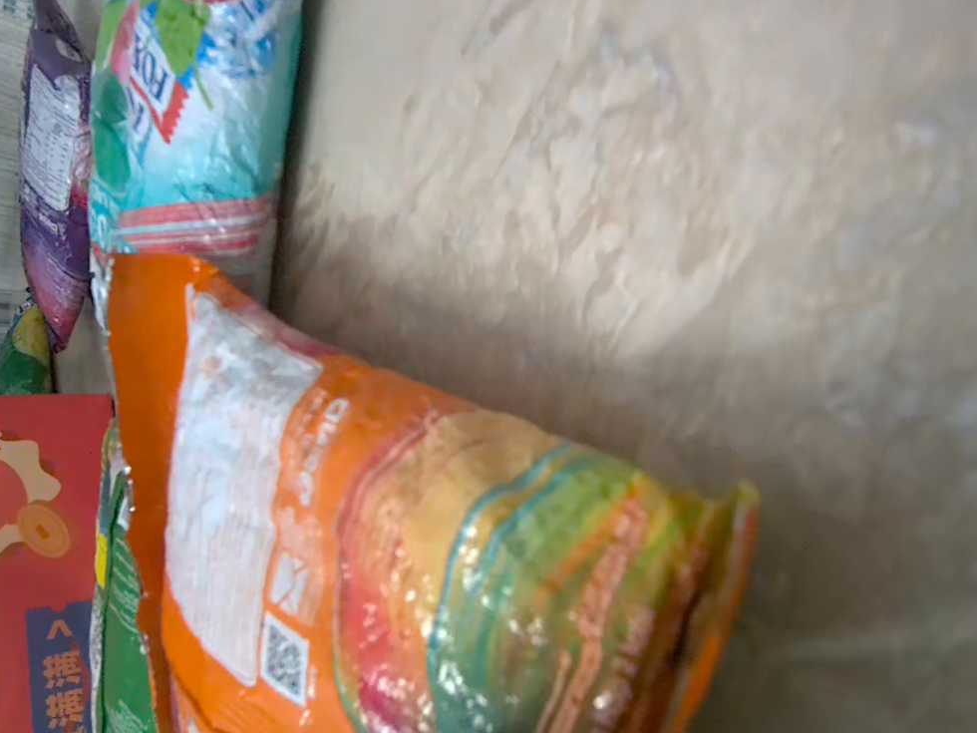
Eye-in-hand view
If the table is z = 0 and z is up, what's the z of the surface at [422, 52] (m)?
It's 0.000 m up.
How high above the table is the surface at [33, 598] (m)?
It's 0.039 m up.
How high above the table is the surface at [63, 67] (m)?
Its height is 0.019 m.
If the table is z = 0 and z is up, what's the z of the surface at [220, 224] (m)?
Its height is 0.020 m.
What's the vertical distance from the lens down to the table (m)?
It's 0.075 m up.
